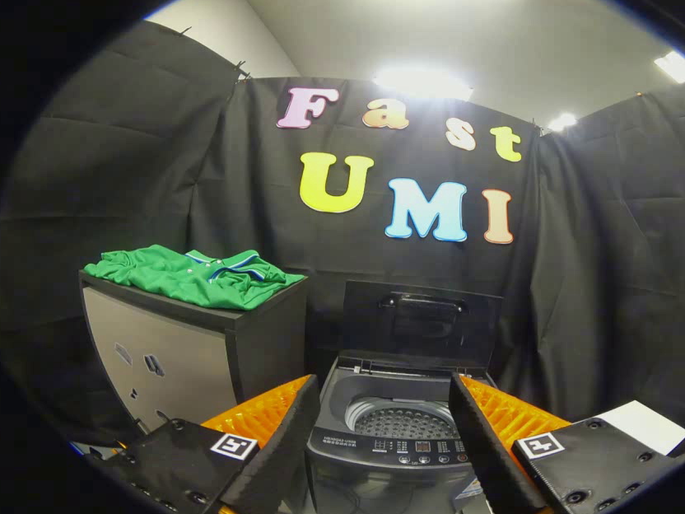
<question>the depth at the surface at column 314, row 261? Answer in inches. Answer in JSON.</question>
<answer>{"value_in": 43}</answer>
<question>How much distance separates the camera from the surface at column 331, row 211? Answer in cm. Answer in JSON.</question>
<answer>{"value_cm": 112}</answer>
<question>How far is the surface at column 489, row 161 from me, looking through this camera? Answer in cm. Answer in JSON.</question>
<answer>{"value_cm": 115}</answer>
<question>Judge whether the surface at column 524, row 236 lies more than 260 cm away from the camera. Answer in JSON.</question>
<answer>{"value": false}</answer>
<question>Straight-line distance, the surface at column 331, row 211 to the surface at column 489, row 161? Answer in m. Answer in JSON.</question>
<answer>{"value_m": 0.85}</answer>
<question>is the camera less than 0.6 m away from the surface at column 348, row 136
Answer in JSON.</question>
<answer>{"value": false}</answer>
